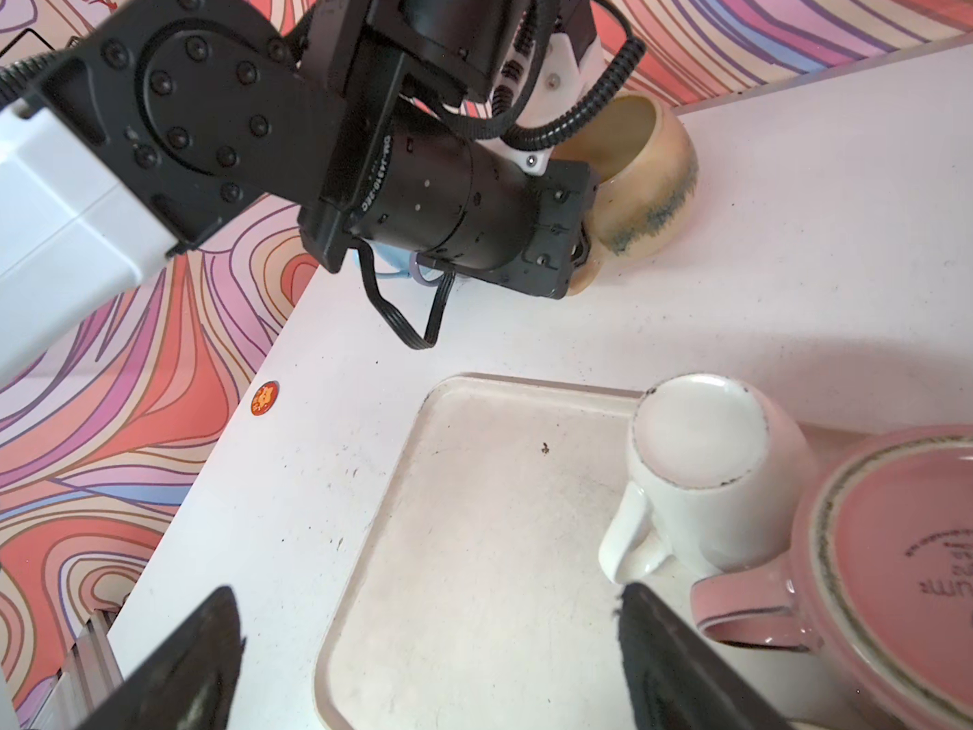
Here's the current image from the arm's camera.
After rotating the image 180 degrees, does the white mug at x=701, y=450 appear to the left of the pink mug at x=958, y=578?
no
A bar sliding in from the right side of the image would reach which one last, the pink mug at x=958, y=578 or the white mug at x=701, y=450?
the white mug
